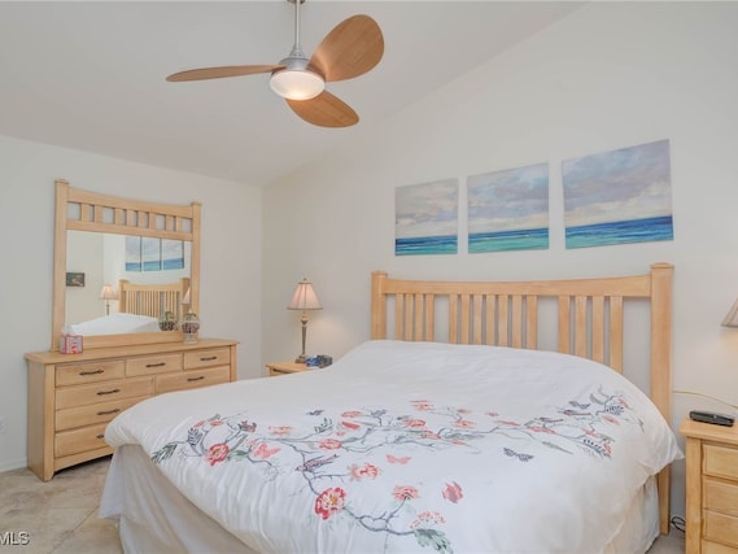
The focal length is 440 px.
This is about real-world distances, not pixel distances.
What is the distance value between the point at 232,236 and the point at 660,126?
11.9ft

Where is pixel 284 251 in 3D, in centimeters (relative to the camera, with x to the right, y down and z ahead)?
(-87, -27, 446)

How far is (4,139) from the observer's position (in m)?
2.99

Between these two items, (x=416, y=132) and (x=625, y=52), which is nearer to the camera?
(x=625, y=52)

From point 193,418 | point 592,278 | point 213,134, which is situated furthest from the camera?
point 213,134

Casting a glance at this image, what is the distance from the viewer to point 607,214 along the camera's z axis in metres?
2.63

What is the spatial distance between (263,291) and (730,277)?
379 centimetres

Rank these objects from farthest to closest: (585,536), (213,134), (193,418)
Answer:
1. (213,134)
2. (193,418)
3. (585,536)

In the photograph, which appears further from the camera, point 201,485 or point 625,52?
point 625,52

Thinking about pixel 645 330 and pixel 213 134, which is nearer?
pixel 645 330

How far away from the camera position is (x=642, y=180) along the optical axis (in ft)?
8.29

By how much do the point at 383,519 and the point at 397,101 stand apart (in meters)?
3.14

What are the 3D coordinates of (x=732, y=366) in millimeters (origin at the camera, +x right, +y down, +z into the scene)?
(1825, 450, 2276)

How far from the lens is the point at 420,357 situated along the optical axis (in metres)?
2.77

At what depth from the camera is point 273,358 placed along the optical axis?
453cm

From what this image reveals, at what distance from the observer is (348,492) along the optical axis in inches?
45.1

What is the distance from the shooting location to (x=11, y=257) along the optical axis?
302cm

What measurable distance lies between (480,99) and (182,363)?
309 centimetres

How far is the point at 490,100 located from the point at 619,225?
124 centimetres

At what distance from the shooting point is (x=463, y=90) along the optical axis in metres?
3.26

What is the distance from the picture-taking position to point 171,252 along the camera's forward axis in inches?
154

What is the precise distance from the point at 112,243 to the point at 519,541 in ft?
11.8

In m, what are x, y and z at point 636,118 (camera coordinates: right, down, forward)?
(1.52, -0.90, 2.56)
